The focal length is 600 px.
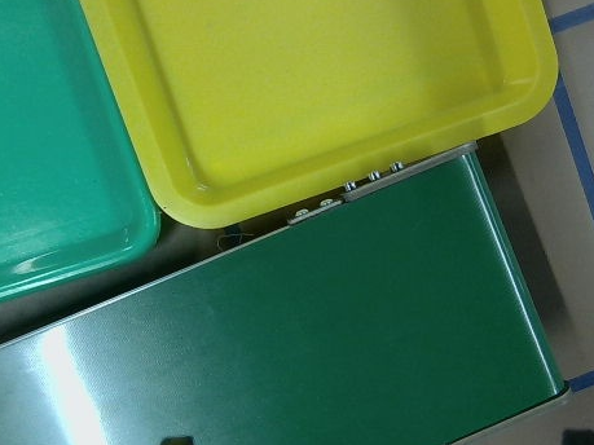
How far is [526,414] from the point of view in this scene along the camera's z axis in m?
0.339

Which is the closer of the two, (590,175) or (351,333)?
(351,333)

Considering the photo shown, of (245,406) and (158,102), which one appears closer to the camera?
(245,406)

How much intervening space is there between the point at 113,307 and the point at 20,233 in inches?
4.20

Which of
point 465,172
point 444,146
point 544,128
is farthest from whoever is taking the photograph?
point 544,128

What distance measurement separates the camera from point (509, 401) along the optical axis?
0.338 meters

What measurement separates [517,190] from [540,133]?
1.62 inches

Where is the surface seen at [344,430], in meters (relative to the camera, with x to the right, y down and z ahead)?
(0.027, 0.118, 0.338)

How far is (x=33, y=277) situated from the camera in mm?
377

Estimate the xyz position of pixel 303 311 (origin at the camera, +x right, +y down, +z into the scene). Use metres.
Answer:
(0.004, 0.049, 0.335)

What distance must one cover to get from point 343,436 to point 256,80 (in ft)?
0.739

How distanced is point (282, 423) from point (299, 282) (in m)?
0.080

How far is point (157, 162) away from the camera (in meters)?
0.366

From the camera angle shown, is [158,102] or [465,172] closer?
[465,172]

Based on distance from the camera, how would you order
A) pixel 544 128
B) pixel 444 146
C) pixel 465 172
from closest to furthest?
pixel 465 172, pixel 444 146, pixel 544 128

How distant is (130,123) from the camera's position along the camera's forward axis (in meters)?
0.364

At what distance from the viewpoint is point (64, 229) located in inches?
15.60

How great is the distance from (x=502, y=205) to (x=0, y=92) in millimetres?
333

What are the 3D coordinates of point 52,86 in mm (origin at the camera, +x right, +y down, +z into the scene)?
(-154, -86, 390)

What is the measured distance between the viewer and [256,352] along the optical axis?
0.336 metres

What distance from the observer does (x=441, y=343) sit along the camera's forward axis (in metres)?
0.336

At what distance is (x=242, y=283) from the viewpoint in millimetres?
334

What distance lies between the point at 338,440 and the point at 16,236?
24.0cm
